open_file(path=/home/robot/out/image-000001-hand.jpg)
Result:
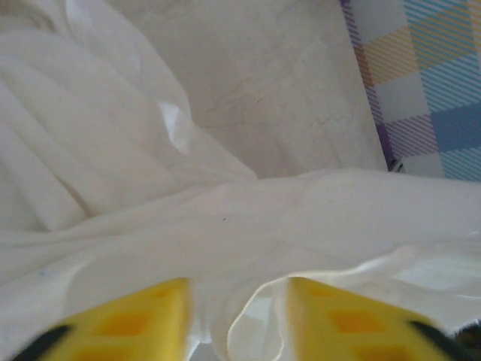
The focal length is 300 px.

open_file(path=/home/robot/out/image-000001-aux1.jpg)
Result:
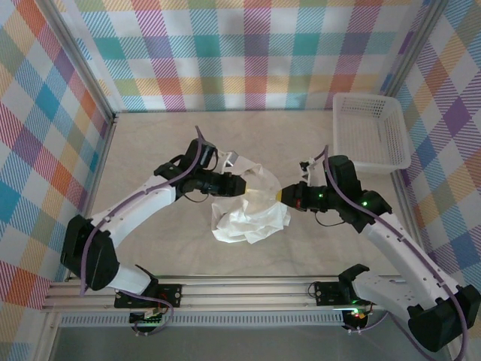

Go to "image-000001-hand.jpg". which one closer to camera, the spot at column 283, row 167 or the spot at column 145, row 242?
spot at column 145, row 242
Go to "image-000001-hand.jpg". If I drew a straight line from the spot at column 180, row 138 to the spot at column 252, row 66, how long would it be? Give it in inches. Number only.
6.7
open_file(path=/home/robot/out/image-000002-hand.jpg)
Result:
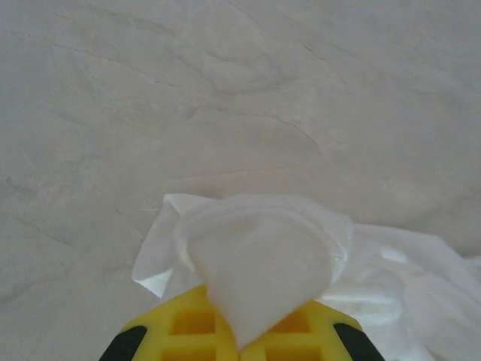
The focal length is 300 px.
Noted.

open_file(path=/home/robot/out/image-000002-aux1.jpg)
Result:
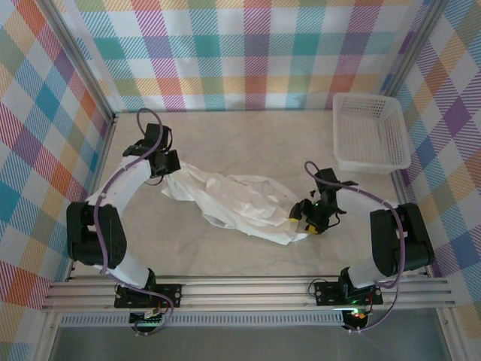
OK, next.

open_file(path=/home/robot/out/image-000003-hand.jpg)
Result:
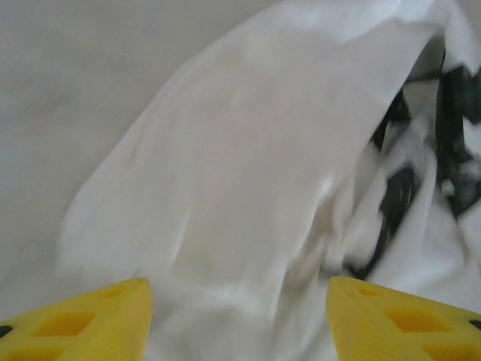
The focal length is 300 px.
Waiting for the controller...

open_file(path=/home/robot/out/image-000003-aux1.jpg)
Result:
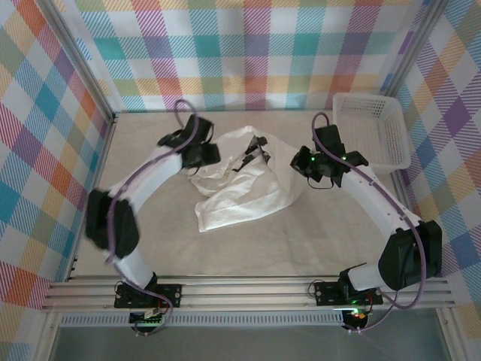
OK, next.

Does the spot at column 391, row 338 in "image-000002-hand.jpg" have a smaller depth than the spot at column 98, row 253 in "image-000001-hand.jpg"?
no
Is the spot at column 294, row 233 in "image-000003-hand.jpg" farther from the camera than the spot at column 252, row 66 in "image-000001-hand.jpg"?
no
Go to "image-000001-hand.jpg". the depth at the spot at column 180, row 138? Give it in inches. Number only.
9.7
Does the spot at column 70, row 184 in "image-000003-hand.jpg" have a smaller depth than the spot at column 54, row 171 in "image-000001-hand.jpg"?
no
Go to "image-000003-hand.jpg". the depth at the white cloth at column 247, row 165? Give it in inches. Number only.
9.4
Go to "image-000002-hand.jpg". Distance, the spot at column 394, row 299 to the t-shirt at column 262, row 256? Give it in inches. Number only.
7.3
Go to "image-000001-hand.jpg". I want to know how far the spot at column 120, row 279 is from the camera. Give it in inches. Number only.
6.5
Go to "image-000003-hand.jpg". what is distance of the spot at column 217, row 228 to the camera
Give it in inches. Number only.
9.1
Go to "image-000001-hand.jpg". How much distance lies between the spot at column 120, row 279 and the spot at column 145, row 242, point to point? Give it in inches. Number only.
0.9
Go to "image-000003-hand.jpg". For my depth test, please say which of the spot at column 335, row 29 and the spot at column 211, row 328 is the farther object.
spot at column 335, row 29
